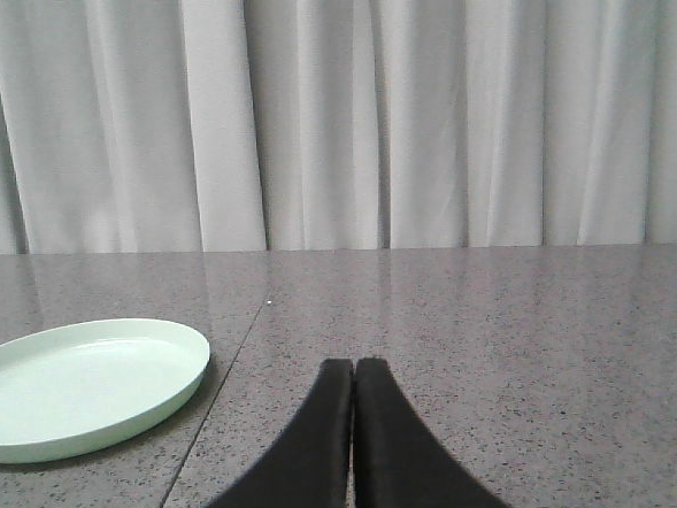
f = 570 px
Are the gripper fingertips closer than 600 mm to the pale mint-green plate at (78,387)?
yes
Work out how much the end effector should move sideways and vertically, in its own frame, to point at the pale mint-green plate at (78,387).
204 mm left, 174 mm down
